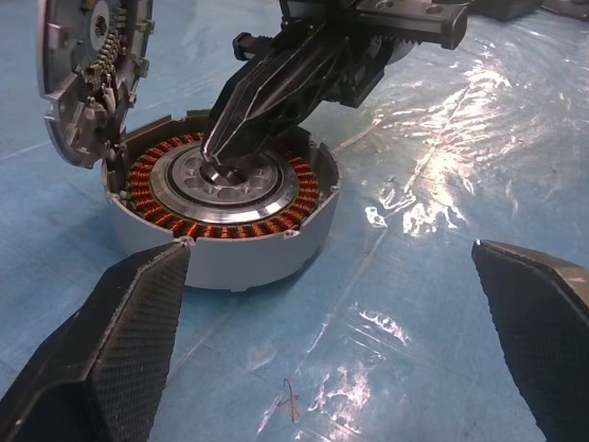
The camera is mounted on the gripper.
Q1. Find the depth of the surface at 220,283. [millimetres] Tell me briefly.
A1. 144 millimetres, roughly.

Q2. For the log: distance between the housing located at 220,206 and the hub located at 222,171 (millimetres)? Tell me briefly.
A2. Straight line: 17 millimetres.

Q3. What's the range from the camera to the surface at 585,225 (millimetres)? Tell me briefly.
A3. That's 232 millimetres.

